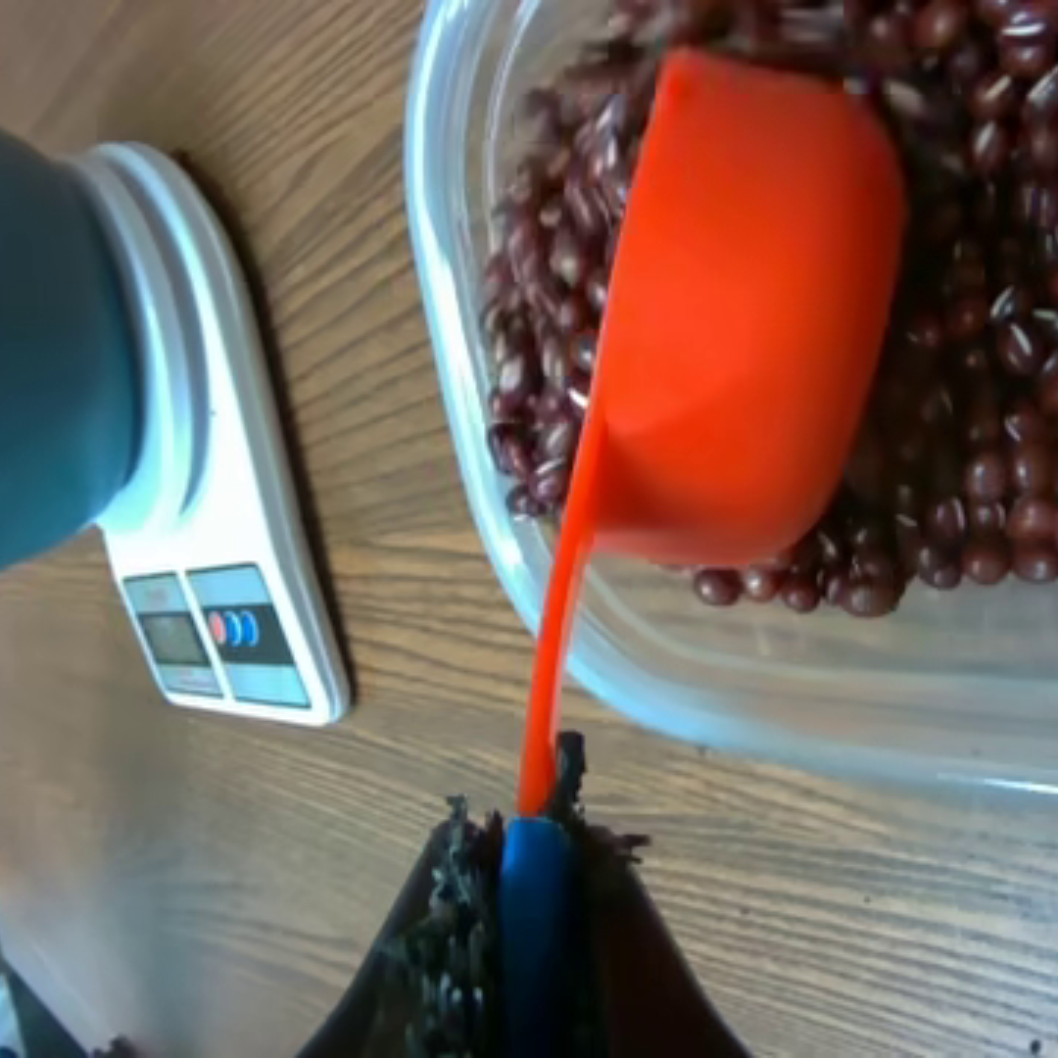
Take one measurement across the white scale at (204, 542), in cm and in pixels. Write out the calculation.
Actual span ≈ 21.4 cm
Edge pixels: (105, 144), (252, 716)
Span in pixels = sqrt((252 - 105)^2 + (716 - 144)^2) = 591 px
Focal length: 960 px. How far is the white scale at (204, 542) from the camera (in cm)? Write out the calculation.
Depth = focal length * actual span / span in pixels = 960 * 21.4 / 591 = 34.8 cm
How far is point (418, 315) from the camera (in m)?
0.267
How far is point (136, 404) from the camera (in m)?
0.322
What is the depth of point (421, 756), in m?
0.314
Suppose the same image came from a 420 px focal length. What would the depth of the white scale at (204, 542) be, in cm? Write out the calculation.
Depth = focal length * actual span / span in pixels = 420 * 21.4 / 591 = 15.2 cm
